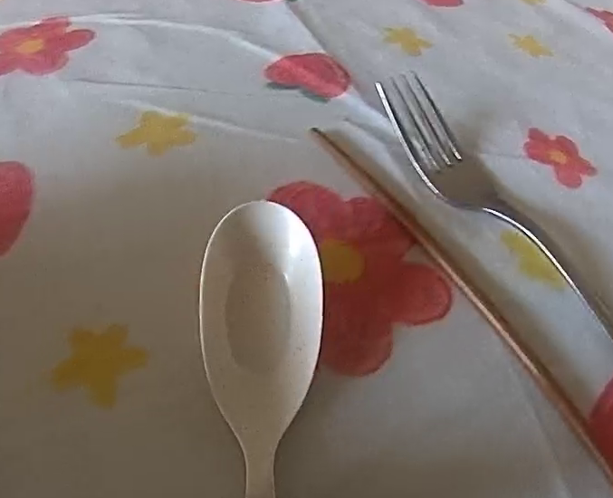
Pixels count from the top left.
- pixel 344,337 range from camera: 15.6 centimeters
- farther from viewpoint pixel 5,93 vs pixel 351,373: pixel 5,93
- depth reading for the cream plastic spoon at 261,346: 14.5 centimeters
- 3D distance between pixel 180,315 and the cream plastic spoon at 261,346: 2.6 centimeters
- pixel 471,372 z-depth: 15.5 centimeters
